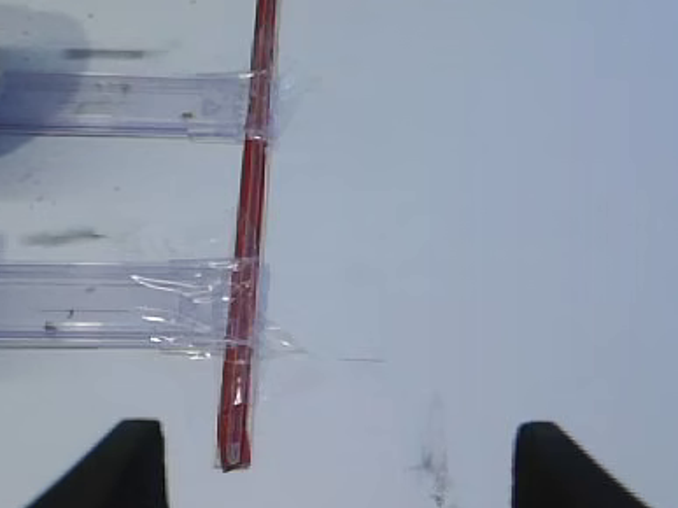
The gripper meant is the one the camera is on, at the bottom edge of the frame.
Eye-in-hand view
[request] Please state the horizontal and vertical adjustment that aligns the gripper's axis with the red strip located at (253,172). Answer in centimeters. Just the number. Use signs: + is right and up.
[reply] -3.5, -2.5
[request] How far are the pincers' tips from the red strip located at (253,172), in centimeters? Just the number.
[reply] 24.4
